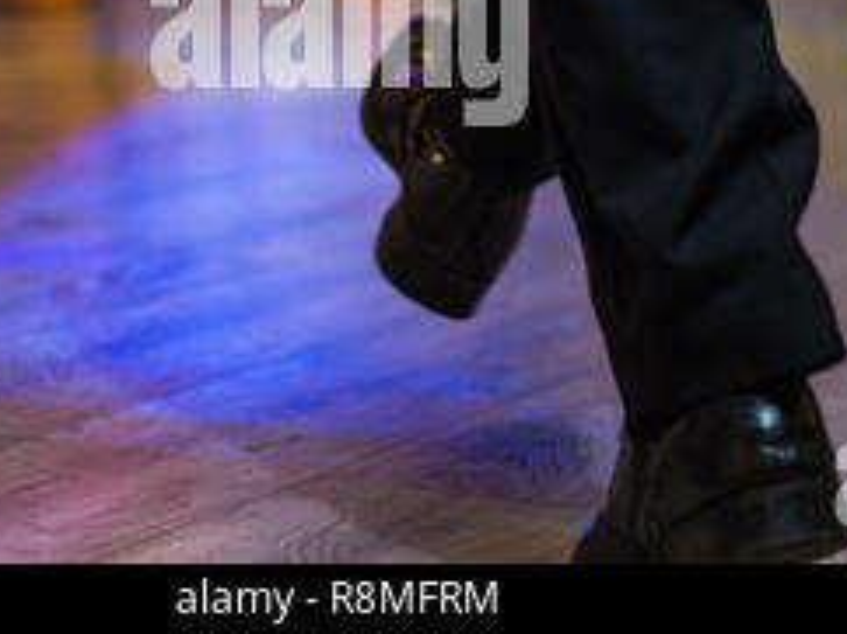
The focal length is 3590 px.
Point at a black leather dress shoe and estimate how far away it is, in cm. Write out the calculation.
Location: (435, 197)
Edge pixels: (390, 54), (470, 317)
Size in the image = sqrt((470 - 390)^2 + (317 - 54)^2) = 275 px
Physical size ≈ 18.0 cm
Depth = focal length * physical size / size in the image = 3590 * 18.0 / 275 = 235.0 cm
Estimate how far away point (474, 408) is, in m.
2.380
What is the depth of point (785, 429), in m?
1.934
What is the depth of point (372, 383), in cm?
243.8
